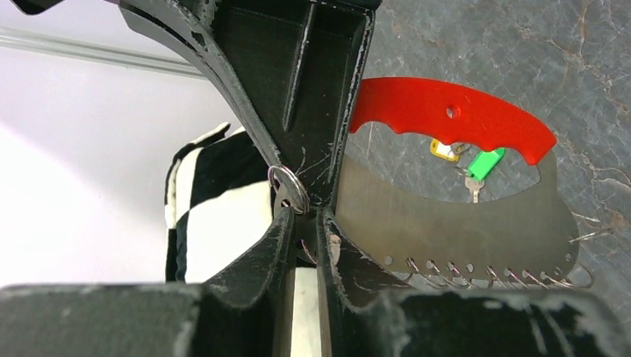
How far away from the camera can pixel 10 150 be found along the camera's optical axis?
0.685 metres

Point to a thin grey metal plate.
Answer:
(459, 228)

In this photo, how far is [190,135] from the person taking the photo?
0.861m

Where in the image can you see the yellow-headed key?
(440,149)

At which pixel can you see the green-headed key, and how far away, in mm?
[485, 164], 393 mm

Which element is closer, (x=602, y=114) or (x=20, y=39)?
(x=602, y=114)

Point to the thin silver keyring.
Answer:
(288, 189)

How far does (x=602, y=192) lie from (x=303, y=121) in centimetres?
27.9

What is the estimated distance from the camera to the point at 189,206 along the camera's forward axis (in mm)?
655

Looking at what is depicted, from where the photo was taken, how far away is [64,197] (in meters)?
0.689

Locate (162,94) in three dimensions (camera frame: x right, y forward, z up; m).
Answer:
(-0.361, 0.883, 0.199)

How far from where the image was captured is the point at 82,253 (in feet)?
2.165

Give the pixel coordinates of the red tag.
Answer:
(450, 118)

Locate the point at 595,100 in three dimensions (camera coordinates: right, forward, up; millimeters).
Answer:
(228, 307, 64)

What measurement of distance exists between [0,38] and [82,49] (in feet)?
0.469

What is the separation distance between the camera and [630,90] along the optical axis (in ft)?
0.938

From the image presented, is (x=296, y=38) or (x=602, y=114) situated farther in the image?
(x=602, y=114)

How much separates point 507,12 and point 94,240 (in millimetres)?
722

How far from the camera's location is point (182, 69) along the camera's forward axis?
924 millimetres

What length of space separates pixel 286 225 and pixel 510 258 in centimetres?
11.2

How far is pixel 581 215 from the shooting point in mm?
314

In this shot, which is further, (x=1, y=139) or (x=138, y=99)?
(x=138, y=99)
